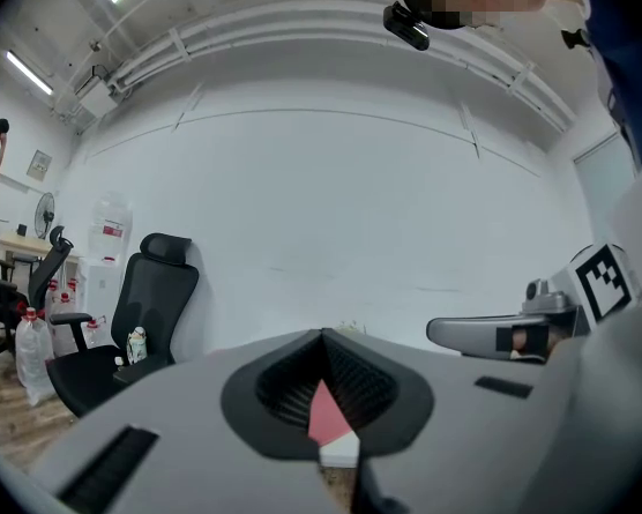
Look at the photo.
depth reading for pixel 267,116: 39.2 inches
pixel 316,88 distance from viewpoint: 40.9 inches
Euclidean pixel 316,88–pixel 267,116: 19.3 inches
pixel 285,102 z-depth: 40.0 inches
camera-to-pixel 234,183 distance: 36.1 inches
